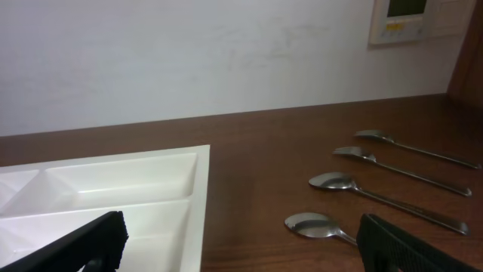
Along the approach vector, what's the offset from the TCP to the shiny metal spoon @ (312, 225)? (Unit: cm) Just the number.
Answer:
16.0
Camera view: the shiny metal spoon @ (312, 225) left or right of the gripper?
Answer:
right
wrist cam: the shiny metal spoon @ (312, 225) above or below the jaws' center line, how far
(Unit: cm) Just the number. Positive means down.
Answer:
15.9
